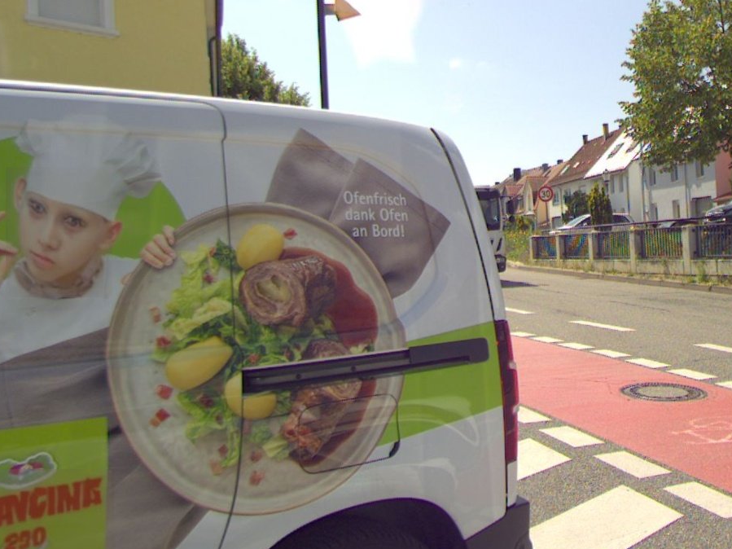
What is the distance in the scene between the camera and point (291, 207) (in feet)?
7.11

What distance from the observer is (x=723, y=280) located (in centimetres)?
1658

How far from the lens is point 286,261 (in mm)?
2141

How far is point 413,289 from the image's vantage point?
228 centimetres

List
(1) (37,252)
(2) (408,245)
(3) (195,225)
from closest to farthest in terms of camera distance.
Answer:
(1) (37,252), (3) (195,225), (2) (408,245)

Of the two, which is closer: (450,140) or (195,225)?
(195,225)

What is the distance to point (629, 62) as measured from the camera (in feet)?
66.2

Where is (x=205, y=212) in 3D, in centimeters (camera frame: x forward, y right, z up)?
(209, -39, 15)

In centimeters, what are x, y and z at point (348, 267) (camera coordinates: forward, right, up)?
(220, -4, 2)

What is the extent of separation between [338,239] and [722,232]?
2014 centimetres

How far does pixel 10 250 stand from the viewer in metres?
1.90

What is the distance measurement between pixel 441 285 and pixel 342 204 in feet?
1.17

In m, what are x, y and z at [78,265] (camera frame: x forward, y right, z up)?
(1.95, -0.63, 0.03)

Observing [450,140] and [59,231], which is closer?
[59,231]

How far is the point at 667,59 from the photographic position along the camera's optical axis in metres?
18.9

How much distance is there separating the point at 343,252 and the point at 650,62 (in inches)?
752

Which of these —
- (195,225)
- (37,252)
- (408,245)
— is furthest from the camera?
(408,245)

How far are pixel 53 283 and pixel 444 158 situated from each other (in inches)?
42.9

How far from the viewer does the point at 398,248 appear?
7.48 feet

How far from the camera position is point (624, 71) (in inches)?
835

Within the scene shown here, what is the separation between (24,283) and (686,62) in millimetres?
19404

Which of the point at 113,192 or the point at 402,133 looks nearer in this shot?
the point at 113,192

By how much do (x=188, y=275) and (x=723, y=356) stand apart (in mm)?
7417
